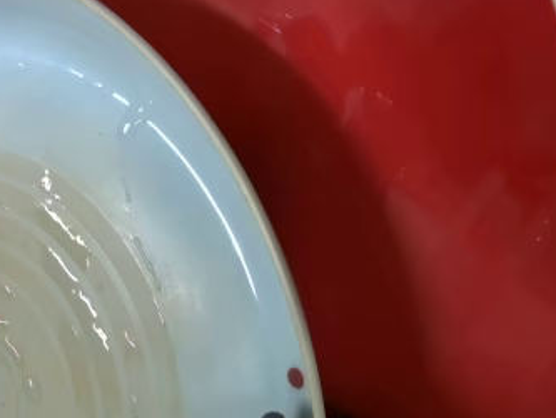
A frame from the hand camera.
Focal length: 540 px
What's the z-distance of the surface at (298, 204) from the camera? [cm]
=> 10.0 cm
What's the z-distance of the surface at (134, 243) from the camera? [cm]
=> 10.8 cm
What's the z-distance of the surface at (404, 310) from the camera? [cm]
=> 9.2 cm
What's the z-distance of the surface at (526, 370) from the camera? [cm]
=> 8.5 cm
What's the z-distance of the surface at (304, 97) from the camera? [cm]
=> 9.9 cm
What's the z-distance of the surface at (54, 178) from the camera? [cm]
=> 11.5 cm
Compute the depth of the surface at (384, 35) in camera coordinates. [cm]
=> 9.4 cm
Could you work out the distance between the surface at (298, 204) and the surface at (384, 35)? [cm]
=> 3.3 cm
